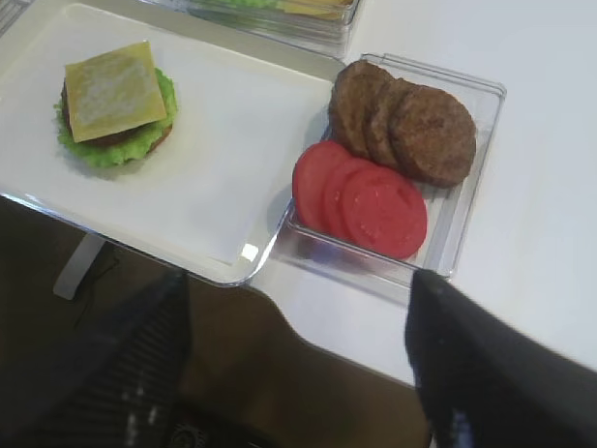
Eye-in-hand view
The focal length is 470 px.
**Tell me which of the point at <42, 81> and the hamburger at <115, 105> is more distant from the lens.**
The point at <42, 81>.

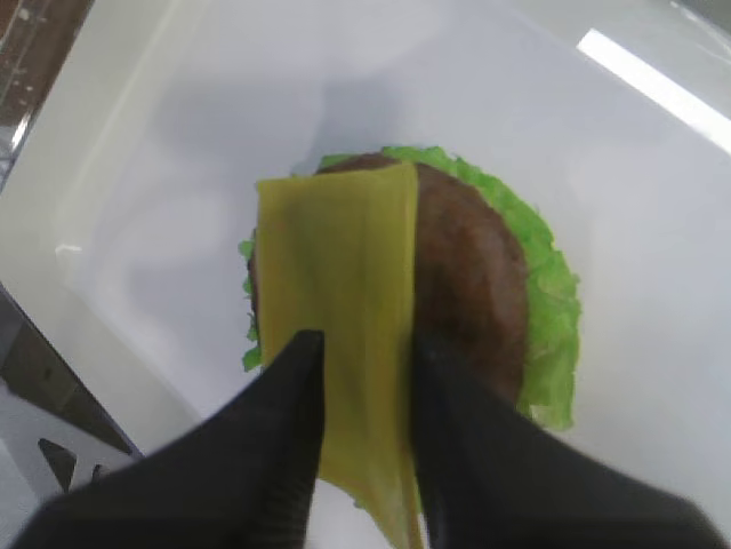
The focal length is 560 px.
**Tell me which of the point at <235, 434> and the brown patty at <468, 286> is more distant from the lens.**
The brown patty at <468, 286>.

